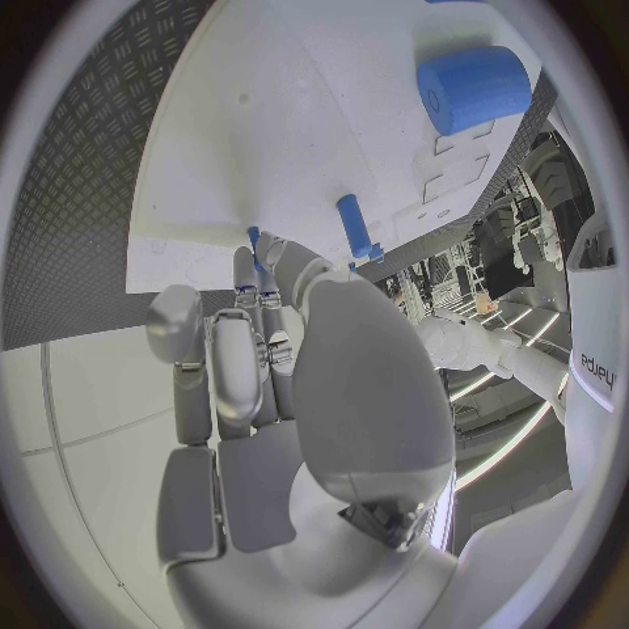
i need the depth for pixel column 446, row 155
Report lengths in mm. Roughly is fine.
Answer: approximately 90 mm
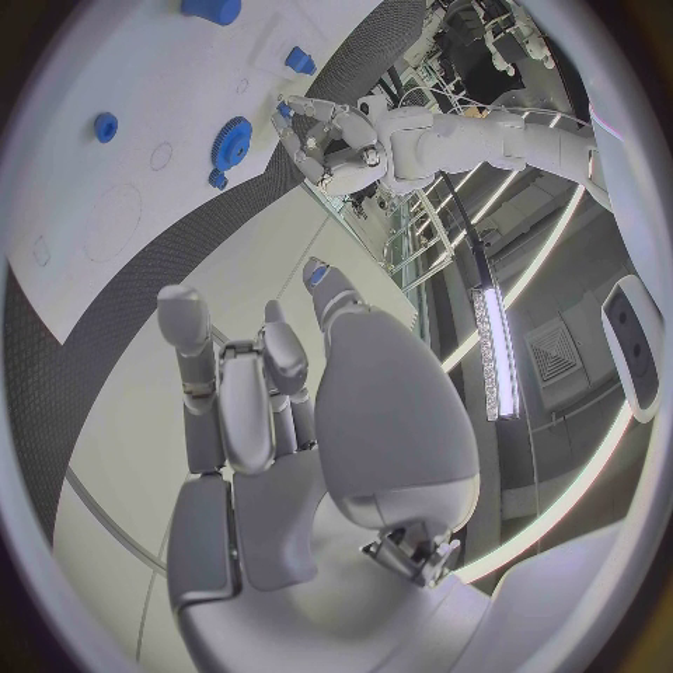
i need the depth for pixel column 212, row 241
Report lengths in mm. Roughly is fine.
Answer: approximately 315 mm
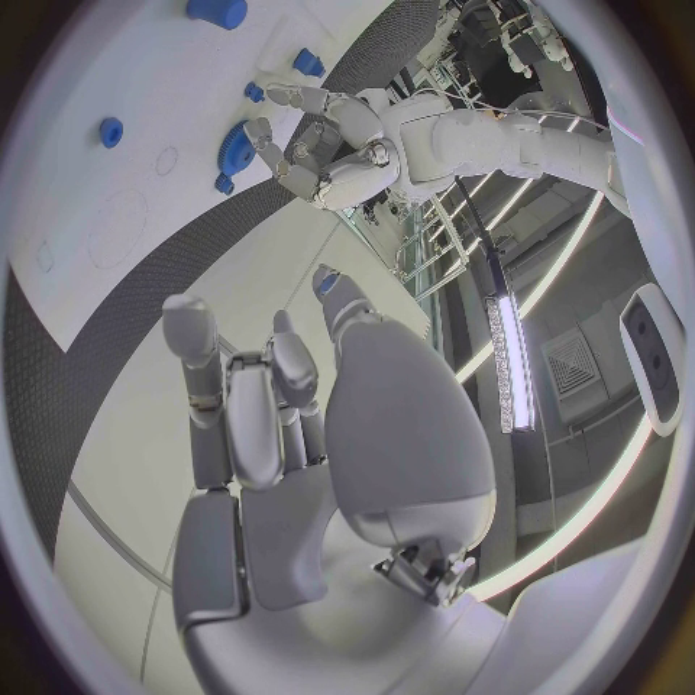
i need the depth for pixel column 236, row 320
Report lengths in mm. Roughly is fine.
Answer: approximately 974 mm
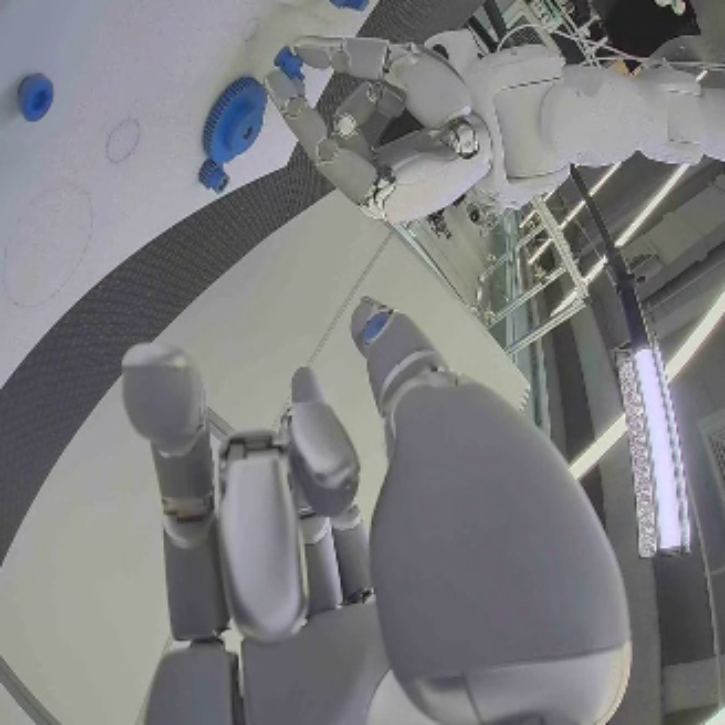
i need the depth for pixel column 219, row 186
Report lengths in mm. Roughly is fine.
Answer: approximately 229 mm
